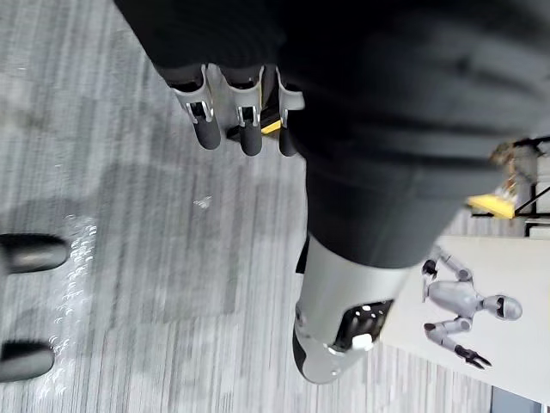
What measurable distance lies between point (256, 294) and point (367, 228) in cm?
71.1

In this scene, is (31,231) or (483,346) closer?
(31,231)

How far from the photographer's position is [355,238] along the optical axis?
68 mm

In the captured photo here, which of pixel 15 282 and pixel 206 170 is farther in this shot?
pixel 206 170

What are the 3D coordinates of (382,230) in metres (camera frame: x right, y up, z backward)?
(0.024, -0.004, -0.063)

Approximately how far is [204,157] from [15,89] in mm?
359

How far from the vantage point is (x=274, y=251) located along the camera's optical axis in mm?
776

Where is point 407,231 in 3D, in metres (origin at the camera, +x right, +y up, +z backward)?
(0.030, -0.004, -0.063)

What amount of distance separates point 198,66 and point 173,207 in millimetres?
565

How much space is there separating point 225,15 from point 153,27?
2.5 cm

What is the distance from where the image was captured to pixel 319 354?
0.12m

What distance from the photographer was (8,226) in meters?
0.45

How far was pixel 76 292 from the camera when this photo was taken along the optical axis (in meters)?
0.52

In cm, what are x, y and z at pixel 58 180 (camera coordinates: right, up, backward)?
(-43.3, 6.6, -49.6)

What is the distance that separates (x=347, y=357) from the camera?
12.0cm

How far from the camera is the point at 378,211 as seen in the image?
0.198ft

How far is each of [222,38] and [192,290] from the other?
0.64m

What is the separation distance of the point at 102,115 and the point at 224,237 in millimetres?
376

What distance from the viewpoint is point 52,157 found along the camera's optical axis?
1.610 feet

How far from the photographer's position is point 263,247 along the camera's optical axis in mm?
752
